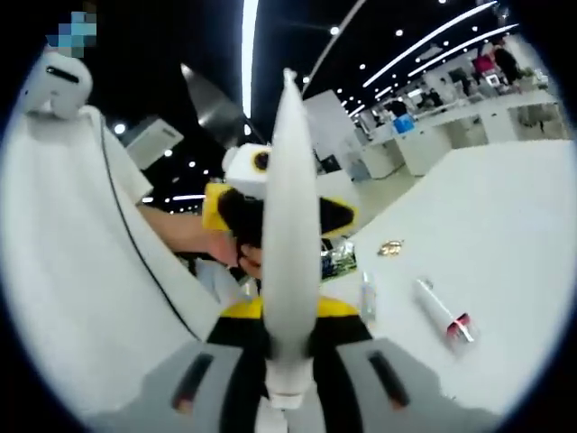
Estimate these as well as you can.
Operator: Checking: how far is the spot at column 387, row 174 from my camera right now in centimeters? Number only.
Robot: 345.2
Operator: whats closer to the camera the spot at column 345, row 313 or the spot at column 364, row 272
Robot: spot at column 345, row 313
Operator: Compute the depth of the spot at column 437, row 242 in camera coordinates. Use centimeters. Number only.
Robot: 33.4
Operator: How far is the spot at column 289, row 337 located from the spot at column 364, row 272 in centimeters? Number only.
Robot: 38.0
